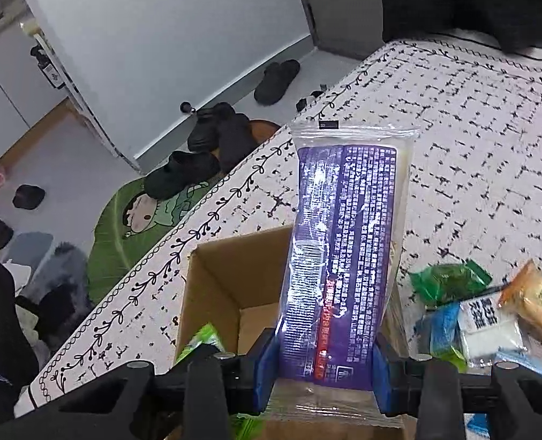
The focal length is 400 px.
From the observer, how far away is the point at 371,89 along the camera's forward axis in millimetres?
526

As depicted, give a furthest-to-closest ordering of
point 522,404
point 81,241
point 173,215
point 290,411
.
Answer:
point 81,241
point 173,215
point 290,411
point 522,404

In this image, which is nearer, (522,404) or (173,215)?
(522,404)

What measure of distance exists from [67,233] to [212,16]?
95.3 centimetres

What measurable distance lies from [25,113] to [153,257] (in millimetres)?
2162

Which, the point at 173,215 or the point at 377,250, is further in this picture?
the point at 173,215

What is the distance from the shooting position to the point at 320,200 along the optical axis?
0.475 ft

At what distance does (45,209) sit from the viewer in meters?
1.55

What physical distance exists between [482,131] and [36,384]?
62.9cm

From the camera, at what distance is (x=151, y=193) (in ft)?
4.09

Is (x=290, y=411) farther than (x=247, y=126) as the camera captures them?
No

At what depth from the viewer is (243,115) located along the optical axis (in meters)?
1.38

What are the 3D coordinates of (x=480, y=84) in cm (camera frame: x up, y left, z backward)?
(18.6, -27.2, -45.7)

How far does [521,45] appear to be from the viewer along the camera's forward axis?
1.519ft

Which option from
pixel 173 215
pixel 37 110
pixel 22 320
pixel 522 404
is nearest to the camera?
pixel 522 404

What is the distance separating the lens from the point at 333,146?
15.1 cm

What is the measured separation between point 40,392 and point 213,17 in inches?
51.36

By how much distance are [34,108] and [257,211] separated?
223.1 centimetres

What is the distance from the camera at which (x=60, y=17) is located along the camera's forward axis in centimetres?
99.0

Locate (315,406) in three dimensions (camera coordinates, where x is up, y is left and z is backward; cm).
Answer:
(-6.3, -1.4, -12.5)

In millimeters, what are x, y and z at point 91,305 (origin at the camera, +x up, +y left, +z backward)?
(-242, 535, -1072)

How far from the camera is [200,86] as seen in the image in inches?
55.66

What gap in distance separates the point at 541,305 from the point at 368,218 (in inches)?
7.91
